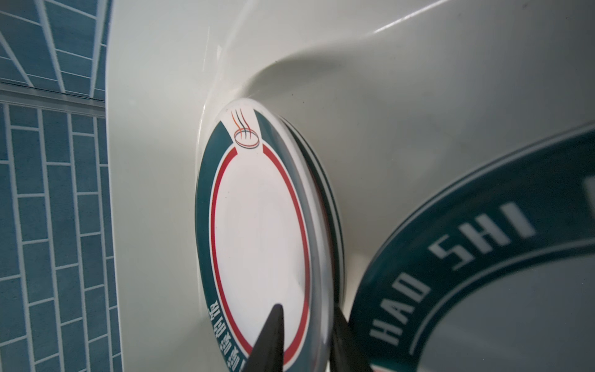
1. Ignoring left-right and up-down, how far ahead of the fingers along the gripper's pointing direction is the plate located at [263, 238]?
I'd say 5.1 centimetres.
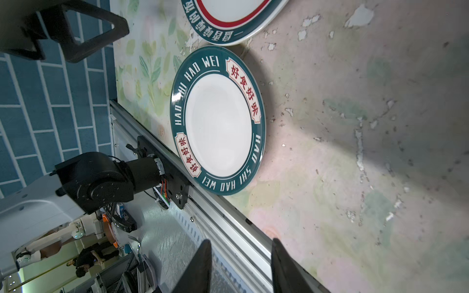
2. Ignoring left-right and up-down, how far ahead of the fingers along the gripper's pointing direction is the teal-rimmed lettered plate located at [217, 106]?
I'd say 16.8 centimetres.
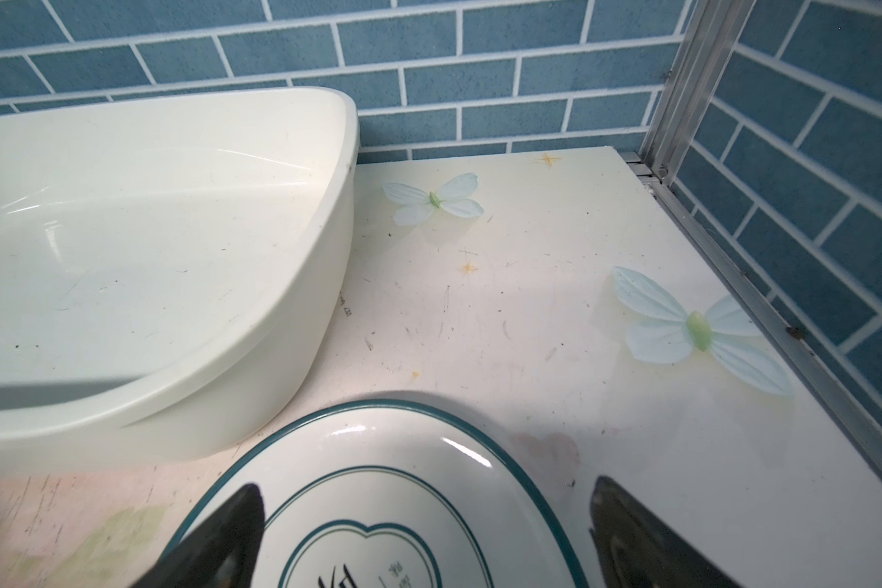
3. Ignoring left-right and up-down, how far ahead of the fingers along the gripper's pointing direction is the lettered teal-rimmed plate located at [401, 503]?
I'd say 4.6 centimetres.
